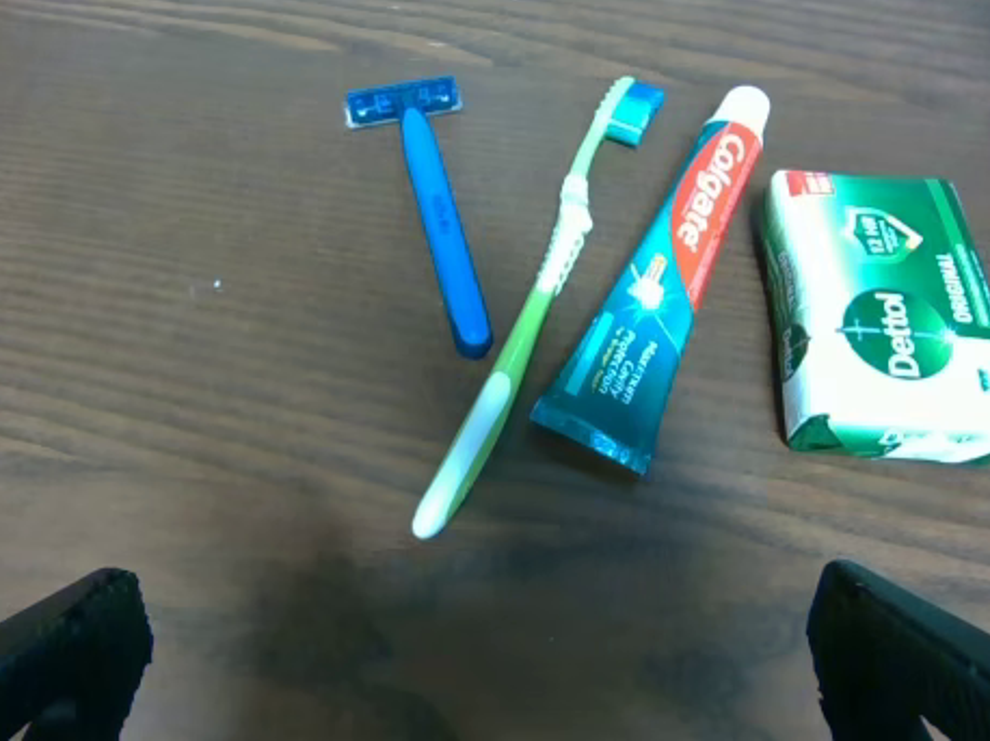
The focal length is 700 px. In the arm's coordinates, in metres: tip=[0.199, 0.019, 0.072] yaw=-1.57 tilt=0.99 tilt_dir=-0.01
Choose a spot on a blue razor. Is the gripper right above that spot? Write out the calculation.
Blue razor: pixel (400, 102)
Where the gripper would land: (451, 674)
Gap right in the image: about -0.021 m
Gap up in the image: about 0.188 m
Image right, in the arm's axes = (cos(yaw), sin(yaw)) = (cos(-1.57), sin(-1.57)) = (0.001, -1.000)
Image up, in the arm's axes = (-sin(yaw), cos(yaw)) = (1.000, 0.001)
Move = gap right * image right + gap up * image up = -0.021 * (0.001, -1.000) + 0.188 * (1.000, 0.001) = (0.188, 0.021) m
Goal = tip + move = (0.199, 0.019) + (0.188, 0.021) = (0.387, 0.040) m
Length of the move = sqrt(0.188^2 + 0.021^2) = 0.189 m
Lined up (within 0.02 m)? 0.189 >= 0.02, so no
